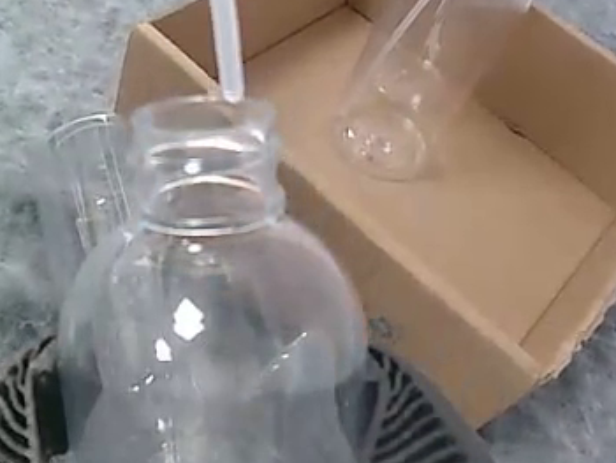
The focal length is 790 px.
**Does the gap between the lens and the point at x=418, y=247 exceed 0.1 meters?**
Yes

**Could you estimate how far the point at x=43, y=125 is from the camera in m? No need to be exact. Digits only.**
0.27

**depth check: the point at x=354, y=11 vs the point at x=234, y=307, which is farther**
point at x=354, y=11

